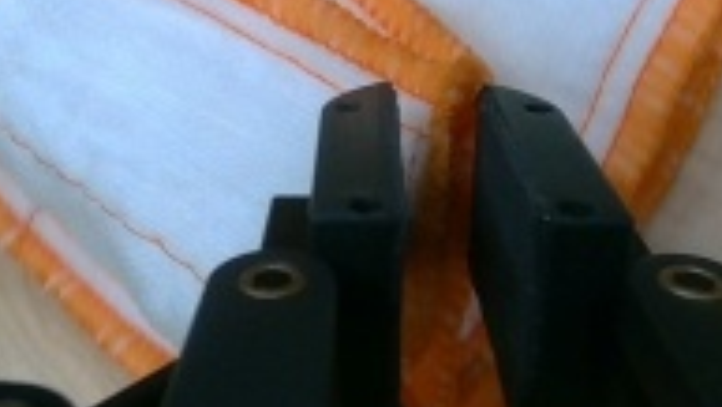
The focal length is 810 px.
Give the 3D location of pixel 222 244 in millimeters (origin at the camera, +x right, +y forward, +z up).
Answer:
(-18, 108, -5)

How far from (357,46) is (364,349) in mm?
49

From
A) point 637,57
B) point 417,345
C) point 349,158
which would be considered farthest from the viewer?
point 637,57

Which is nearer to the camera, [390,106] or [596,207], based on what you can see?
[596,207]

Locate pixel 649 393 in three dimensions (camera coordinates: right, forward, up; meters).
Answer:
(0.022, 0.065, -0.015)

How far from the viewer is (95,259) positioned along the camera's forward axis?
0.143 m

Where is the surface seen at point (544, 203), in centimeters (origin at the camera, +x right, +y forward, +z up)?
(1.7, 7.5, 0.0)

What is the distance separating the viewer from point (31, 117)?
12.7cm

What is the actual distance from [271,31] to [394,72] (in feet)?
0.065

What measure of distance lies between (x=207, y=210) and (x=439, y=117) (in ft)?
0.110

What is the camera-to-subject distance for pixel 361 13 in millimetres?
116

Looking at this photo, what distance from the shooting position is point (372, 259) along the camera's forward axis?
7.4cm

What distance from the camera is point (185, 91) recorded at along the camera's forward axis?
116 millimetres

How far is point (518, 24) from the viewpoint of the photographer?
0.130 m

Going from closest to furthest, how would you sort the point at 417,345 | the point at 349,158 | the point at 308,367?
the point at 308,367 < the point at 349,158 < the point at 417,345

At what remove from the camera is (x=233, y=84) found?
11.4 cm

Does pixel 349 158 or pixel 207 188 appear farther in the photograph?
pixel 207 188

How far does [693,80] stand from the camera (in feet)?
0.425

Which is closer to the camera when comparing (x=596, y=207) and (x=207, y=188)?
(x=596, y=207)

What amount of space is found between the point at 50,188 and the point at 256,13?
48 millimetres

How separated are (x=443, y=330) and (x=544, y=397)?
0.095ft

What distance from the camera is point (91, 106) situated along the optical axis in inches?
4.78

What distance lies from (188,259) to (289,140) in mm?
21
